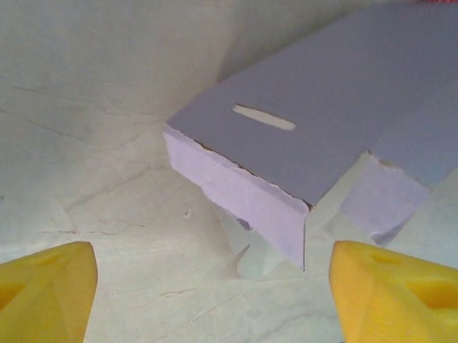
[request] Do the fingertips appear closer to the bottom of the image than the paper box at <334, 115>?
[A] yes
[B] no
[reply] A
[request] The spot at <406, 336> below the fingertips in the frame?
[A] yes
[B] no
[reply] A
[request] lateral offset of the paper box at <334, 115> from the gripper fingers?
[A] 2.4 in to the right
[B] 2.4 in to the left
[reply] A
